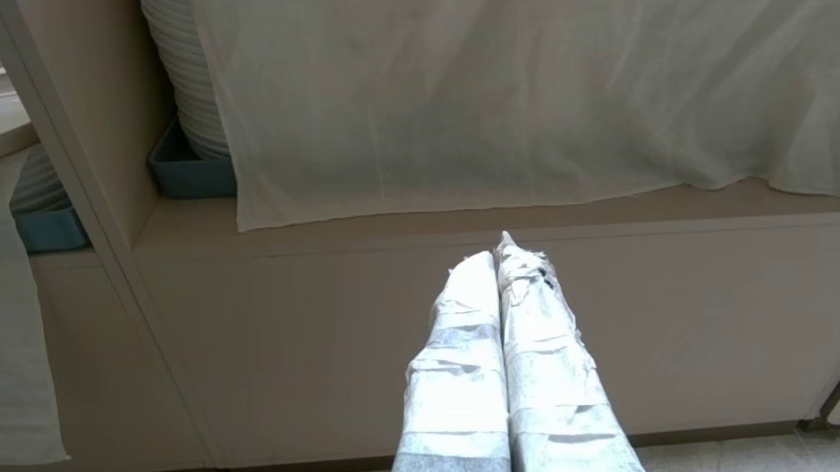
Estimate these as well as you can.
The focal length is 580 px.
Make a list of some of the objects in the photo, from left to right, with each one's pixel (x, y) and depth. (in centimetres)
blue plastic tray: [40, 232], 51.6 cm
blue plastic tray: [179, 173], 57.8 cm

